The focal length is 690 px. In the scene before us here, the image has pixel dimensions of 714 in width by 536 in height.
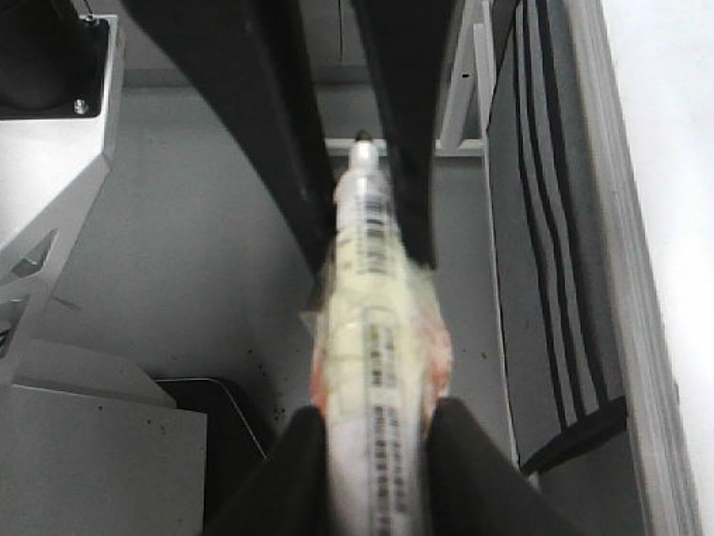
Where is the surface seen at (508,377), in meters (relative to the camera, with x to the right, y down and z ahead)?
(0.148, 0.107, 0.670)

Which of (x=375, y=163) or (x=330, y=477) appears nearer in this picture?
(x=330, y=477)

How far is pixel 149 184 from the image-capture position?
1.269 metres

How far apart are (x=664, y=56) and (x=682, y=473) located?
179mm

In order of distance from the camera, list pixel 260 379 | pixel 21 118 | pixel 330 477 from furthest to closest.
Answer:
pixel 260 379, pixel 21 118, pixel 330 477

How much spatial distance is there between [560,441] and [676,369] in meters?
0.247

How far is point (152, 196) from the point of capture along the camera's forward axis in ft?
4.135

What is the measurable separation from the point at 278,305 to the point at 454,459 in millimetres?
1093

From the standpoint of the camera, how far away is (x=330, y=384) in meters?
0.110

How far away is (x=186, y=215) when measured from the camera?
1245 millimetres

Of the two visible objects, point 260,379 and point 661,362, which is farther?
point 260,379

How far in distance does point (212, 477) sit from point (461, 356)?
436mm

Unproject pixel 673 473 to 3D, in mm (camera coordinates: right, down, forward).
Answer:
(119, 77, 257)

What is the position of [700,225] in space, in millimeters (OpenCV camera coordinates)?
(137, -17, 273)

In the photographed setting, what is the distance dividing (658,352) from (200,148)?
113.6 centimetres

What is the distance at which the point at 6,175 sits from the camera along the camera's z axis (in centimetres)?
43.6

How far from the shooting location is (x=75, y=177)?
1.435 feet

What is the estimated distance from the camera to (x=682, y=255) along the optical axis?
0.905 ft

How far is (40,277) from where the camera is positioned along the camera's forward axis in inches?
19.36

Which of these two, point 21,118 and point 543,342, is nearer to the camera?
point 21,118

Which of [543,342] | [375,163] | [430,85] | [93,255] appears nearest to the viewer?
[430,85]

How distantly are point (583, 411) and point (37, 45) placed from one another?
0.396 meters

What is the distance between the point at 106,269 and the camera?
1.206 metres
